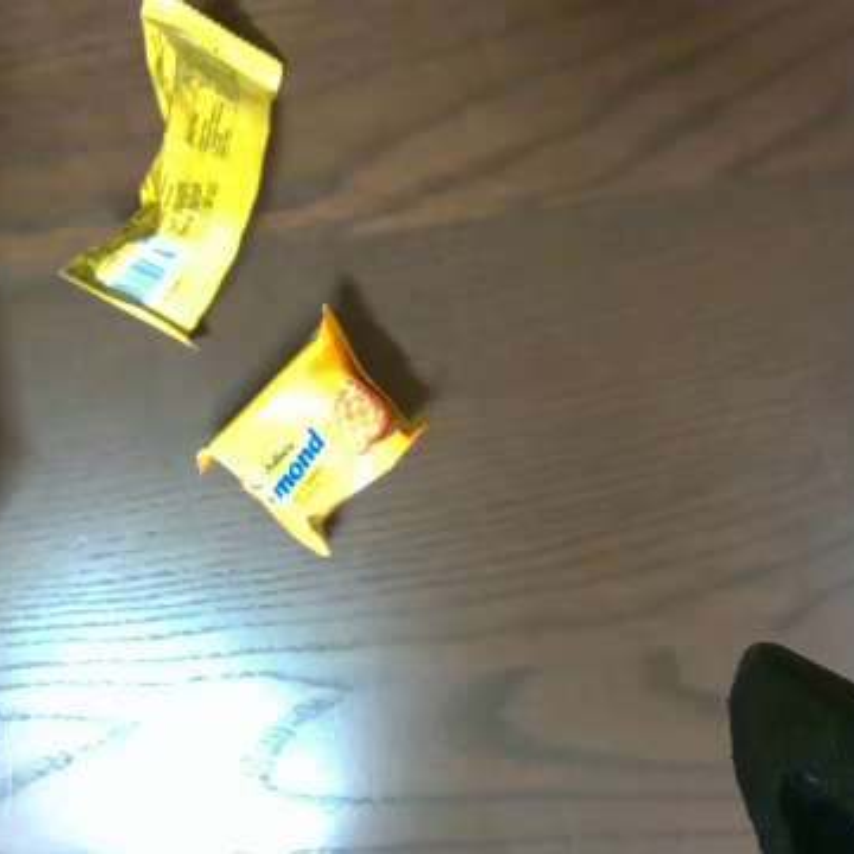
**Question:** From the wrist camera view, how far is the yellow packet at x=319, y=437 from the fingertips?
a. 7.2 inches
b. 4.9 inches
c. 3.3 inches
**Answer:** a

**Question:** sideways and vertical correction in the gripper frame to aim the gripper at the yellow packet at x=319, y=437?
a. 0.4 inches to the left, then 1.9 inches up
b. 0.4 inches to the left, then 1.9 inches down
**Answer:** b

